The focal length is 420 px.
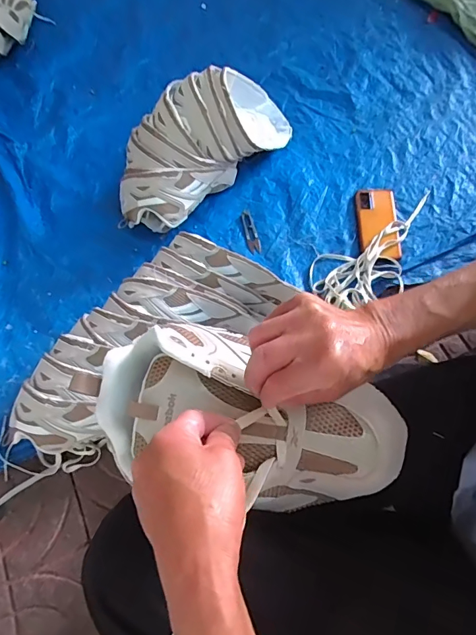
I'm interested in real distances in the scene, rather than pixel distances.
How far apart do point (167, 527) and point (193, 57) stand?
1.114 m

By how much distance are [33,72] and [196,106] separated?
58.7 centimetres

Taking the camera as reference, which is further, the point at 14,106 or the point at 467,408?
the point at 14,106

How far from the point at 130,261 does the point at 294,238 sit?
0.331m

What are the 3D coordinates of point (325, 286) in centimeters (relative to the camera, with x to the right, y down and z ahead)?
(16.4, -5.9, 79.3)

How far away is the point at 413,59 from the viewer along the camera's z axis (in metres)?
1.014

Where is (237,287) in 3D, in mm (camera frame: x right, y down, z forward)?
(-1, -48, 675)

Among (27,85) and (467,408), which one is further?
(27,85)

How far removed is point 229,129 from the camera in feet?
2.544

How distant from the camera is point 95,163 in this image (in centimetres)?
98.3

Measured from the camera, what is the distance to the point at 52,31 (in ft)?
3.673

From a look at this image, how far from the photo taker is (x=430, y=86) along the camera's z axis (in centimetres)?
97.9

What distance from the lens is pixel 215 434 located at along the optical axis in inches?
10.81

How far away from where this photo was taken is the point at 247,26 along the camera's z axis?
1.106m

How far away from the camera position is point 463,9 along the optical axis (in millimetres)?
1007

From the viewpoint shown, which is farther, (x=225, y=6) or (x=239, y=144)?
(x=225, y=6)

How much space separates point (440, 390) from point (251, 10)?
115.3cm

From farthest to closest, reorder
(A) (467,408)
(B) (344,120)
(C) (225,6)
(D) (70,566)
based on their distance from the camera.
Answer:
(C) (225,6) > (B) (344,120) > (D) (70,566) > (A) (467,408)

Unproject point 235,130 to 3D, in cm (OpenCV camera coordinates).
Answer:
(-0.4, -34.5, 78.0)

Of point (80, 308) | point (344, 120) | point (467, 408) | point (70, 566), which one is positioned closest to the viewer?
point (467, 408)

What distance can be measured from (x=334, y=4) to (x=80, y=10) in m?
0.675

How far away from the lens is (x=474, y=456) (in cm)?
33.5

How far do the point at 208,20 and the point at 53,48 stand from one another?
0.405 metres
